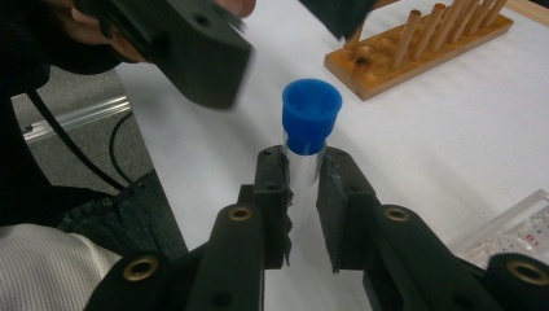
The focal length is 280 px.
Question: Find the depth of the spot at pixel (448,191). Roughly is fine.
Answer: The spot at pixel (448,191) sits about 22 centimeters away.

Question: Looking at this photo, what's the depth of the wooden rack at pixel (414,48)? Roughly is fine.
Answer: Somewhere near 29 centimeters.

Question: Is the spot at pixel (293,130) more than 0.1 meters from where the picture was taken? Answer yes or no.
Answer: No

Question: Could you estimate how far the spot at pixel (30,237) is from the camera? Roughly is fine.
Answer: Roughly 22 centimeters.

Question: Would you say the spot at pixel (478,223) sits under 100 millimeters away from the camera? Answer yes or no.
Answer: No

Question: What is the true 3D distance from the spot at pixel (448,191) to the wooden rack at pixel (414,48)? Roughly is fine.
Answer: 15 centimeters or so.

